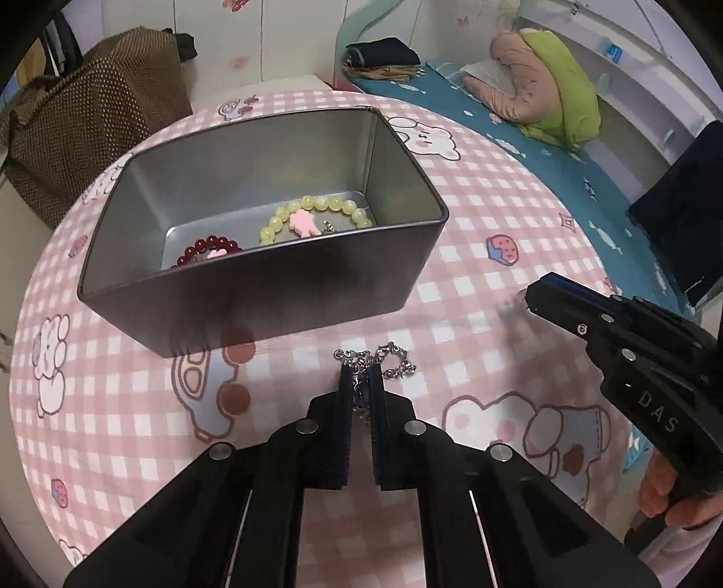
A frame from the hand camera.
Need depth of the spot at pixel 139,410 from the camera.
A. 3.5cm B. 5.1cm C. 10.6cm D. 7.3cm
C.
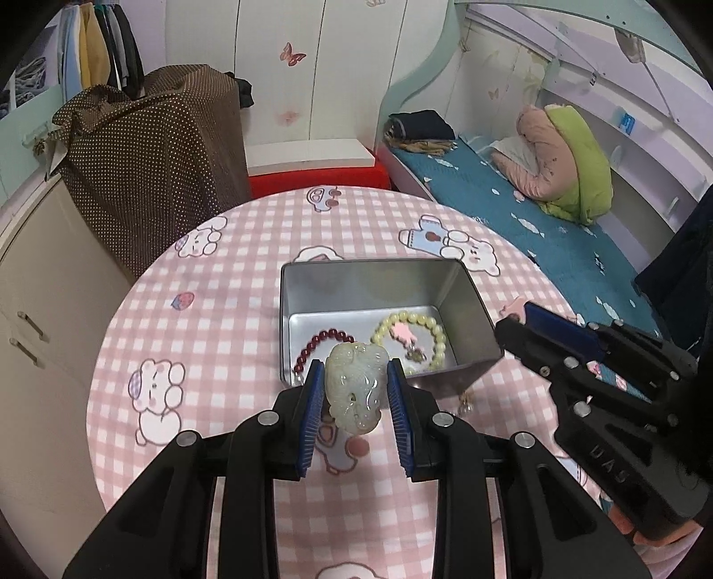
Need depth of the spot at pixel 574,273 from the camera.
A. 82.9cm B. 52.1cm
A.
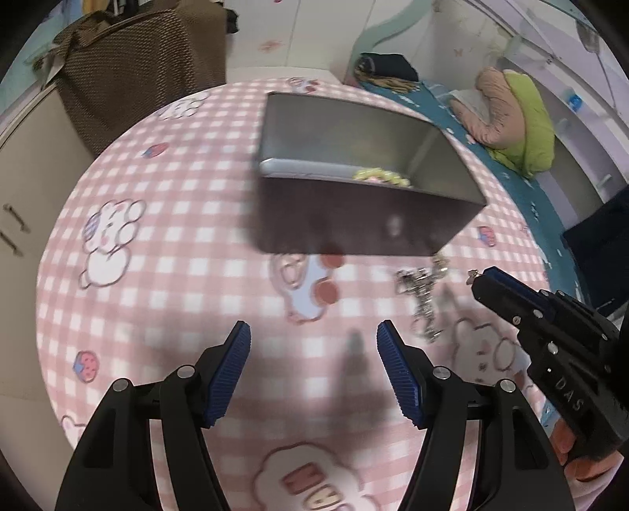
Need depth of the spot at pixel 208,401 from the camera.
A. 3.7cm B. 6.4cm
B.
